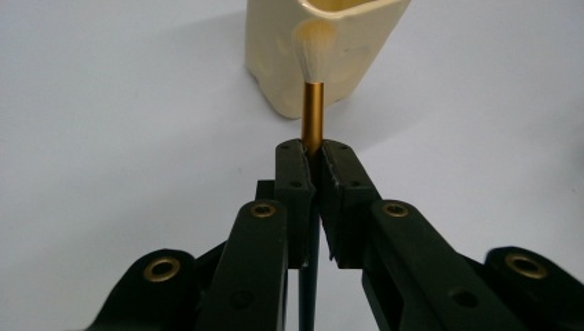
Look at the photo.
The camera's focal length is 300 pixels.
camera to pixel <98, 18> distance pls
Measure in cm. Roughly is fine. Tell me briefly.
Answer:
25 cm from the camera.
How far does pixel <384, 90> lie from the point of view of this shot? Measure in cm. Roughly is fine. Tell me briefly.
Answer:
Around 28 cm.
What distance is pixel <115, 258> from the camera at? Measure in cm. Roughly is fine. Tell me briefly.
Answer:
19 cm.
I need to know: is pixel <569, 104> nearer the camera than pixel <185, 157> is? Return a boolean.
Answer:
false
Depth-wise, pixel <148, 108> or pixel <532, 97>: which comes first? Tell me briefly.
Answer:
Should be pixel <148, 108>.
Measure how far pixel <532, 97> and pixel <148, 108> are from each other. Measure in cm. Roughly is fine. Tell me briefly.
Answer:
About 39 cm.
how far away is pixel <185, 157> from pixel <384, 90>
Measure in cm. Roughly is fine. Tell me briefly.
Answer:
Roughly 19 cm in a straight line.
